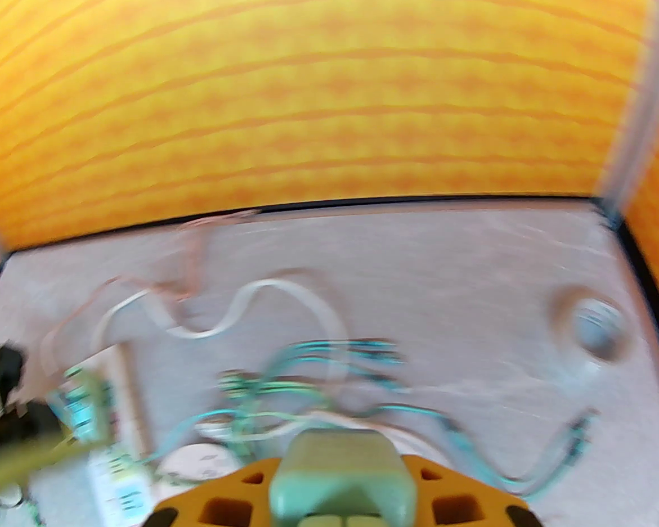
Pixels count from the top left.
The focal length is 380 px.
(1) In this image, which is closer: the sage-green plug at (x=341, y=473) or pixel (x=390, y=359)? Return JSON.
Solution: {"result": "sage-green plug at (x=341, y=473)"}
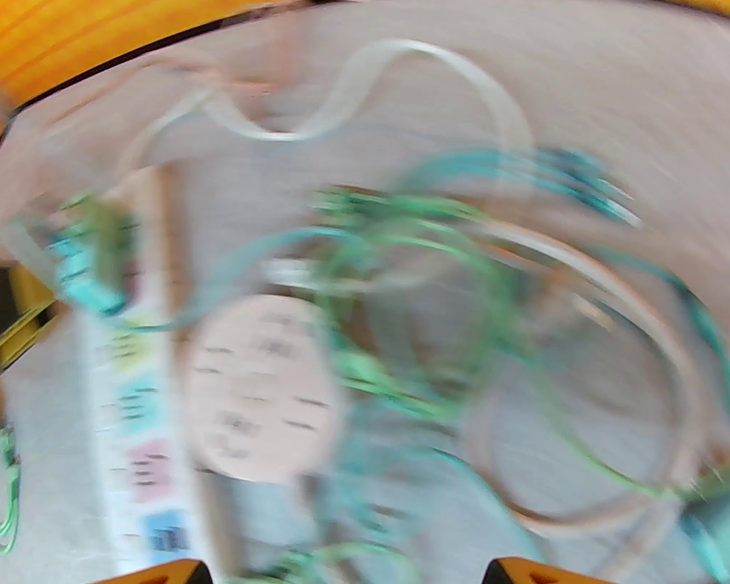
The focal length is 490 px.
(2) In this image, which is closer: the round white socket puck at (x=261, y=397) or pixel (x=96, y=224)? Return JSON.
Solution: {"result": "round white socket puck at (x=261, y=397)"}
